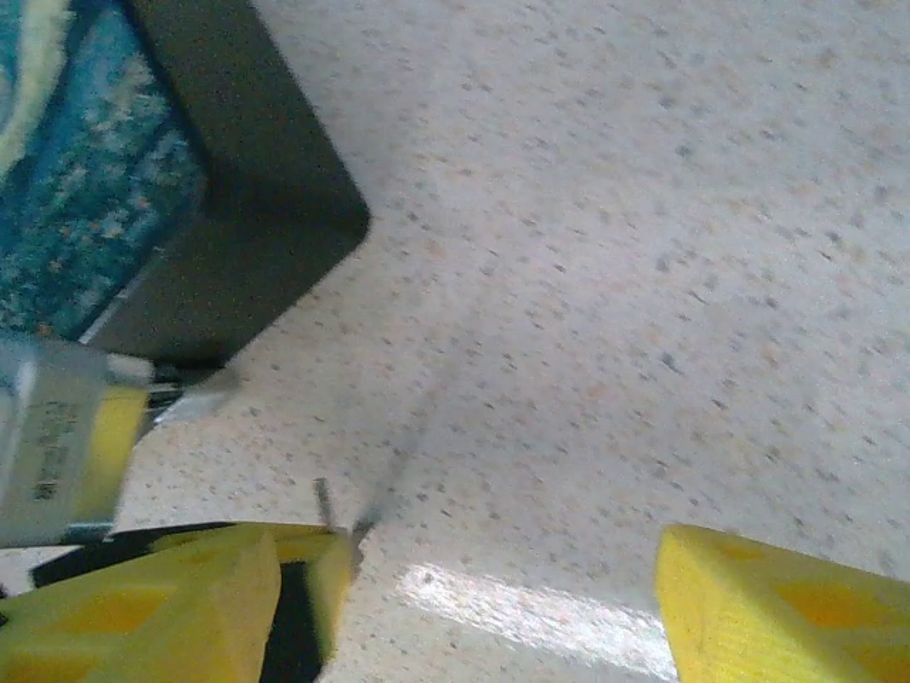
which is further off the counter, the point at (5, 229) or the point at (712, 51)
the point at (5, 229)
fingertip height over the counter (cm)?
about 11.3 cm
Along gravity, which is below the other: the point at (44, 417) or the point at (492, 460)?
the point at (492, 460)
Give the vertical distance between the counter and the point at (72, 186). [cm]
about 8.5 cm
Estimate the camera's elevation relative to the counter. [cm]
about 19.5 cm
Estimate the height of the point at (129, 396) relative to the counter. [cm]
about 11.6 cm
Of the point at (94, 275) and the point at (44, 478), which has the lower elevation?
the point at (94, 275)
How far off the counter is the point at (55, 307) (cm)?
about 8.5 cm
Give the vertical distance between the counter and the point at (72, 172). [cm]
about 8.5 cm
